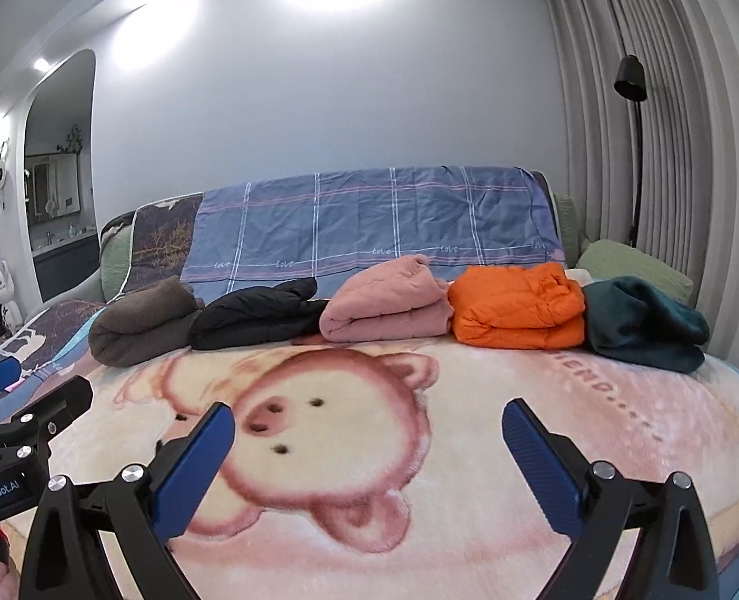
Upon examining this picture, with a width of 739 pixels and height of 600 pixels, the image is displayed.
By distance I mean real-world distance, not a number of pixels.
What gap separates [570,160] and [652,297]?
4.656ft

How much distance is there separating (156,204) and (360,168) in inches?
40.48

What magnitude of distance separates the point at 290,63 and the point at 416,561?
179.6cm

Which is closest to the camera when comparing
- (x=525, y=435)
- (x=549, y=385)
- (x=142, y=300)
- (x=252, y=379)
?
(x=525, y=435)

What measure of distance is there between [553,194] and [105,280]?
2296 mm

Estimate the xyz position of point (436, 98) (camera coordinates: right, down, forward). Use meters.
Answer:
(0.312, -0.966, 1.307)

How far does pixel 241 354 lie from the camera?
531mm

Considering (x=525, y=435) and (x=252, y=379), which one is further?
(x=252, y=379)

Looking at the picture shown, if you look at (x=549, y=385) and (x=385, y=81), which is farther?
(x=385, y=81)

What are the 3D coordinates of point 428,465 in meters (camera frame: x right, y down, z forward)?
(0.058, 0.165, 0.290)

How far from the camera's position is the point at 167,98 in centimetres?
127.9

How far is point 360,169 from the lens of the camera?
1297mm

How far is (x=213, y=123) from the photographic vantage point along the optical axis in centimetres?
132.9

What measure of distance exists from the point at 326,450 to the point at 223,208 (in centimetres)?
125.0

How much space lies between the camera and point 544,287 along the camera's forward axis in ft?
1.668

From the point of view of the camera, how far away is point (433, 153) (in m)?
1.376

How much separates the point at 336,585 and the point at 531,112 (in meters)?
1.853

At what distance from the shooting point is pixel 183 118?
1314mm

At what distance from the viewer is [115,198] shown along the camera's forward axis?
1415 millimetres

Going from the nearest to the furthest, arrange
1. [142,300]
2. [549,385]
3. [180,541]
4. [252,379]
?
[180,541]
[549,385]
[252,379]
[142,300]

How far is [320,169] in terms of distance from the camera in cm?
139.1

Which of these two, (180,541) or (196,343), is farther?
(196,343)

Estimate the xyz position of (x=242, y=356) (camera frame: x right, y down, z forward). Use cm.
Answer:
(-21.9, 9.6, 52.3)
